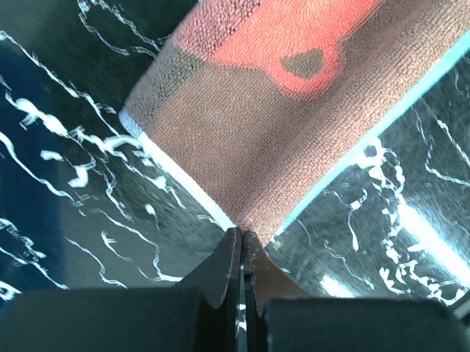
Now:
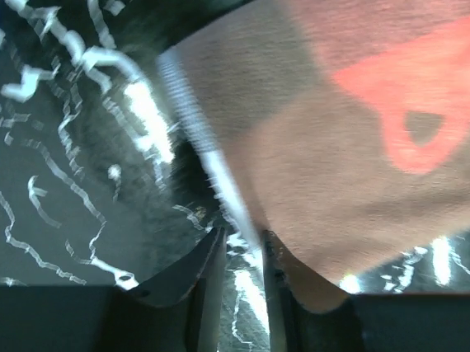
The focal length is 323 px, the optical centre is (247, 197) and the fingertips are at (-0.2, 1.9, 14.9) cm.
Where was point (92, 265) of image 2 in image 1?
[163, 280]
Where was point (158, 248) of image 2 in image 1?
[200, 252]
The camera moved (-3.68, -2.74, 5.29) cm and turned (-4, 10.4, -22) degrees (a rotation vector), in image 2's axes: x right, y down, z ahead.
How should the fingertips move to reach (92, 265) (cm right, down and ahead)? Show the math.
In image 1: (163, 280)
Lens distortion: small
Without the rotation = (163, 280) rotated by (4, -10.4, 22) degrees = (76, 211)
Parallax in y = 211 − 265 = -54 px
Pixels from centre = 211 − 197 = 14 px
Depth = (focal length × move down − pixels from centre × move ahead) ÷ parallax = (323 × (-2.74) − 14 × 5.29) ÷ (-54) = (-885.02 − 74.06) ÷ (-54) = -959.08 ÷ (-54) = 17.8 cm
Right of the camera = (x − centre x) × depth ÷ focal length = (92 − 247) × 17.8 ÷ 323 = -8.5 cm
Down from the camera = (y − centre y) × depth ÷ focal length = (265 − 197) × 17.8 ÷ 323 = 3.7 cm
From the fingertips = (right, down, depth) − fingertips = (-8.5, 3.7, 17.8) − (-0.2, 1.9, 14.9) = (-8.3, 1.8, 2.9) cm
Between the fingers? no
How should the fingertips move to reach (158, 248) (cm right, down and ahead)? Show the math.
In image 1: (200, 252)
Lens distortion: small
Without the rotation = (200, 252) rotated by (4, -10.4, 22) degrees = (126, 198)
Parallax in y = 198 − 248 = -50 px
Pixels from centre = 198 − 197 = 1 px
Depth = (focal length × move down − pixels from centre × move ahead) ÷ parallax = (323 × (-2.74) − 1 × 5.29) ÷ (-50) = (-885.02 − 5.29) ÷ (-50) = -890.31 ÷ (-50) = 17.8 cm
Right of the camera = (x − centre x) × depth ÷ focal length = (158 − 247) × 17.8 ÷ 323 = -4.9 cm
Down from the camera = (y − centre y) × depth ÷ focal length = (248 − 197) × 17.8 ÷ 323 = 2.8 cm
From the fingertips = (right, down, depth) − fingertips = (-4.9, 2.8, 17.8) − (-0.2, 1.9, 14.9) = (-4.7, 0.9, 2.9) cm
Between the fingers? no
